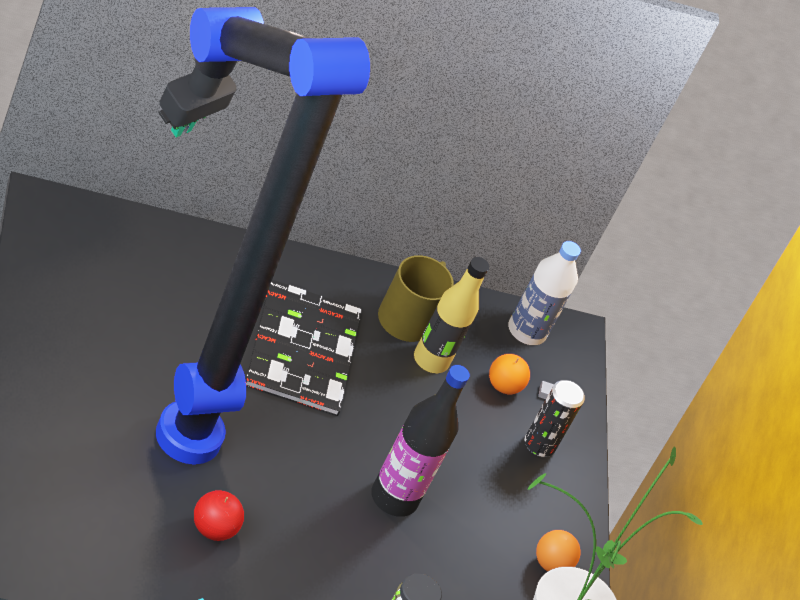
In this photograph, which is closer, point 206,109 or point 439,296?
point 206,109

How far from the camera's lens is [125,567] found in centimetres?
446.3

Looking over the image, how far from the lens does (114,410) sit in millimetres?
4645

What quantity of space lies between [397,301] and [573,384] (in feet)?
1.026

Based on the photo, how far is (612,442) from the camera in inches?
234.50

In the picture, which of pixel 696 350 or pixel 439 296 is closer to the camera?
pixel 439 296

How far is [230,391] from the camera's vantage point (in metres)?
4.540

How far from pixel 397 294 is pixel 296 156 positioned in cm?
70.5

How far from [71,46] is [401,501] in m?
0.946

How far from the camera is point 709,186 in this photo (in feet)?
21.396

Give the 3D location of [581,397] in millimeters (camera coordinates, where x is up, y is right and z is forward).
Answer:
(-150, 279, 4779)

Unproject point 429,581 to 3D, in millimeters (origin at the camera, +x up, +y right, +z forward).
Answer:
(-404, 42, 4464)

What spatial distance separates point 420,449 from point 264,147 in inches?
31.03

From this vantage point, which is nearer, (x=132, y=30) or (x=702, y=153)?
(x=132, y=30)

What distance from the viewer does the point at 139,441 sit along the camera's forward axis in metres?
4.622

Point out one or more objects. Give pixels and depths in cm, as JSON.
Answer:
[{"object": "can", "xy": [554, 418], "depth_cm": 478.7}]

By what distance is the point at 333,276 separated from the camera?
4.968m

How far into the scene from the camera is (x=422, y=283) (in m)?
4.953
